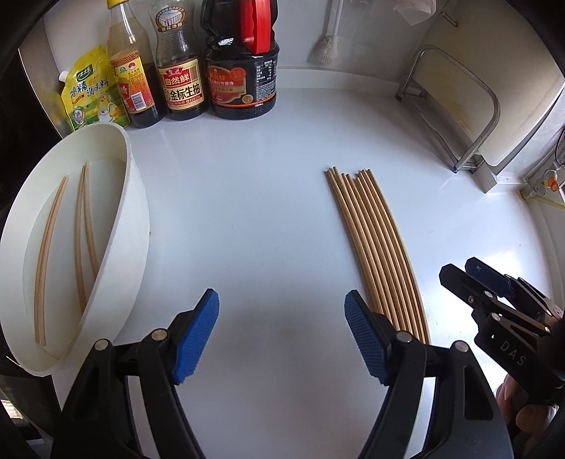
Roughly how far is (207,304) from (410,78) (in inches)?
20.11

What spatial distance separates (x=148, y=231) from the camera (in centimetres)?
18.4

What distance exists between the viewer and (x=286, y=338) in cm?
16.9

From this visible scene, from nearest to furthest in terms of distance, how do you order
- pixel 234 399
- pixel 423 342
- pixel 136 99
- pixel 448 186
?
pixel 234 399, pixel 423 342, pixel 136 99, pixel 448 186

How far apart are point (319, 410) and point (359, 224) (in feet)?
0.61

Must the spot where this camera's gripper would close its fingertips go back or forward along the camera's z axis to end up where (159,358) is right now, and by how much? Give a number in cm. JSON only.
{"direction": "back", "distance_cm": 7.2}

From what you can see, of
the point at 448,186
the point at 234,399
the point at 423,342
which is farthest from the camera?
the point at 448,186

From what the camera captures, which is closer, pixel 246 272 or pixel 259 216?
pixel 246 272

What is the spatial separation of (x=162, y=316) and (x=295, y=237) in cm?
14.8

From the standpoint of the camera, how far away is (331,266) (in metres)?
0.20

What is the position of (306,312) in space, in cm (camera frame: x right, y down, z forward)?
(2.1, 6.6, 18.0)

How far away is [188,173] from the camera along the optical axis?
0.760ft

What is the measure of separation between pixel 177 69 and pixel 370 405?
1.421ft

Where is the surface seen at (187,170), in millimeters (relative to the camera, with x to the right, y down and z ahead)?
(-113, -79, 233)

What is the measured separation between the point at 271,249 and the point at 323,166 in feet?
0.40

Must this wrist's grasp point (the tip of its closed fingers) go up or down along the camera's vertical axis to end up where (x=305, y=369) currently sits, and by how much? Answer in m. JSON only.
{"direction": "down", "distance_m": 0.078}

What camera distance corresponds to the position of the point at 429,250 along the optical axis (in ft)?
0.70

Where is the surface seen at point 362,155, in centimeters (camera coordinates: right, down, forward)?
(10.9, -11.0, 26.3)

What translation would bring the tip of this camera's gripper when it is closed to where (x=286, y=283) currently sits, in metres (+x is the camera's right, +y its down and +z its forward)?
(0.004, 0.007, 0.058)

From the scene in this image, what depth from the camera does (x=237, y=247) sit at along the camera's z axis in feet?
0.65

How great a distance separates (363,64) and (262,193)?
13.30 inches

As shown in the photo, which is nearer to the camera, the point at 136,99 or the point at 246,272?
the point at 246,272

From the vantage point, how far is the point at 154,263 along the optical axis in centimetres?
18.6

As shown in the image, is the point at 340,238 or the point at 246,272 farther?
the point at 340,238

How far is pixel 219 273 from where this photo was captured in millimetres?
188

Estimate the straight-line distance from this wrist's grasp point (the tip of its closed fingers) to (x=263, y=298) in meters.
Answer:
0.06

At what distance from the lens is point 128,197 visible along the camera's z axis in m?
0.13
